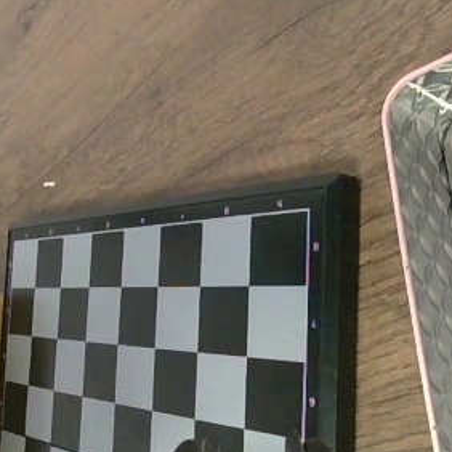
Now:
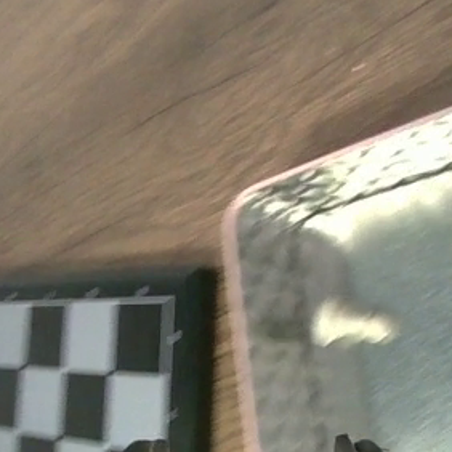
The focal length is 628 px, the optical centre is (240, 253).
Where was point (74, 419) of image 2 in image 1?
[216, 331]
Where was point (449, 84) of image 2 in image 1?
out of view
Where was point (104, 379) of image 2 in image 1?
[246, 291]
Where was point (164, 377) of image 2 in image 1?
[304, 288]
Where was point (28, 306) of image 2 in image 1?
[160, 228]
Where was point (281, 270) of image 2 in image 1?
[433, 168]
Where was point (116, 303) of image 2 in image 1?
[251, 218]
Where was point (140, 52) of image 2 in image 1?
out of view
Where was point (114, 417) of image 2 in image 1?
[254, 330]
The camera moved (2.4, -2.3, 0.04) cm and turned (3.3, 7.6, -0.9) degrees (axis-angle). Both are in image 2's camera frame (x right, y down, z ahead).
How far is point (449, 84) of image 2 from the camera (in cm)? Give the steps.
In image 1: out of view, so can't triangulate
Depth by eye ≈ 22.6 cm
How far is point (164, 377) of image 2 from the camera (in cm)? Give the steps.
In image 1: (304, 288)
Lens distortion: small
With the camera's turn undone = (304, 288) rotated by (-3.3, -7.6, 0.9) degrees = (220, 325)
Disparity in x = 220 - 164 = 56 px
Pixels from centre = 220 - 240 = -20 px
Depth = (focal length · move right - pixels from centre · move ahead) / disparity = (628 · 2.4 - (-20) · 0.04) / 56 = (1507.2 - (-0.8)) / 56 = 1508 / 56 = 26.9 cm
